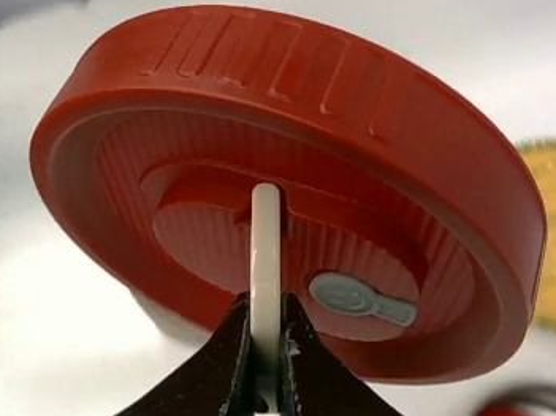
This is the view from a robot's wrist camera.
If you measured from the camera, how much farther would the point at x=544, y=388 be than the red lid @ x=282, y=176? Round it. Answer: 27 centimetres.
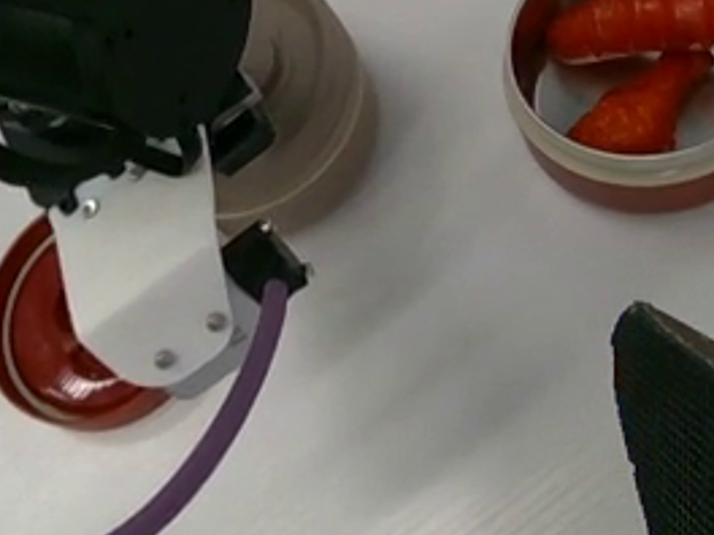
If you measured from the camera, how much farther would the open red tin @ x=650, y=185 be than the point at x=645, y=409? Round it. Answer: 27 centimetres.
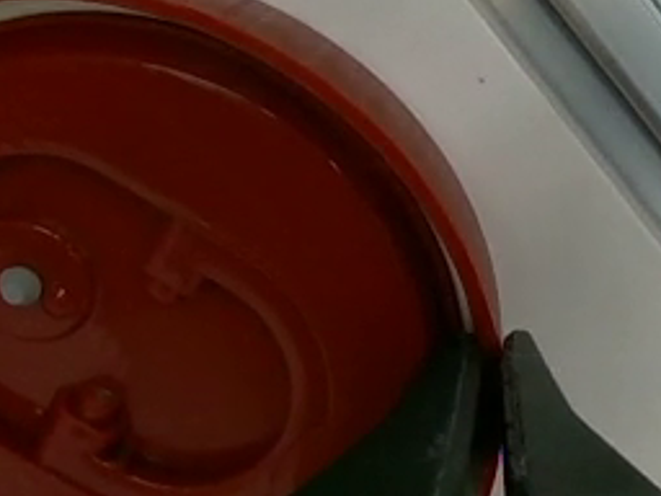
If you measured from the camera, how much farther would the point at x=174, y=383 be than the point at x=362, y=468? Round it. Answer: 7 centimetres.
